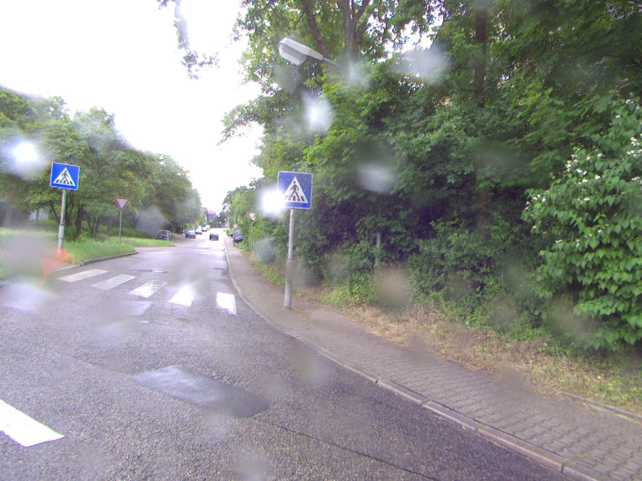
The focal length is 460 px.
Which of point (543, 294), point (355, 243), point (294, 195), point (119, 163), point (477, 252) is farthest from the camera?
point (119, 163)

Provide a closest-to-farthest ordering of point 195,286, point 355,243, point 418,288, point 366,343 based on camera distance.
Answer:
point 366,343 → point 418,288 → point 355,243 → point 195,286

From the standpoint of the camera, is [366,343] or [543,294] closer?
[543,294]

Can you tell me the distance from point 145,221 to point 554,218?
78.3 metres

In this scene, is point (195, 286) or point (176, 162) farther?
point (176, 162)

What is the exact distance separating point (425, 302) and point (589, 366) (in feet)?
11.8

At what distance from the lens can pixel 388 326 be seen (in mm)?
8756

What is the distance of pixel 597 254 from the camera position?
5.77 metres

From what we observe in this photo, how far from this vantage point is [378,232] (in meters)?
10.7

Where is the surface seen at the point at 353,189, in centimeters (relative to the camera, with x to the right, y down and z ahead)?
(74, -110, 1026)

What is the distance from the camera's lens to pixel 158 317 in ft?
27.7

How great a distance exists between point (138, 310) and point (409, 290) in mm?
5630

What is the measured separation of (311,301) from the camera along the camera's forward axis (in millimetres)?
12262

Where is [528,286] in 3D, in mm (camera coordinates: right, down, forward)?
(3290, 703, 7059)

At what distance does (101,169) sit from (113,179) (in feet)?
7.50

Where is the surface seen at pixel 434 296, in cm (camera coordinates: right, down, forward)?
(231, 109, 916)

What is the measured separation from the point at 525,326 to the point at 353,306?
4.14 meters

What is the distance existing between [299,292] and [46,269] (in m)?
7.30

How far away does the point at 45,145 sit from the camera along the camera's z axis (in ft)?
59.2

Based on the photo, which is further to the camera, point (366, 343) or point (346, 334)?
point (346, 334)

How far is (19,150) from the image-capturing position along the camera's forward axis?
705 inches

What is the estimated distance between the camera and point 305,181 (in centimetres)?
1113

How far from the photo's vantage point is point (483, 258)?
8.43 meters
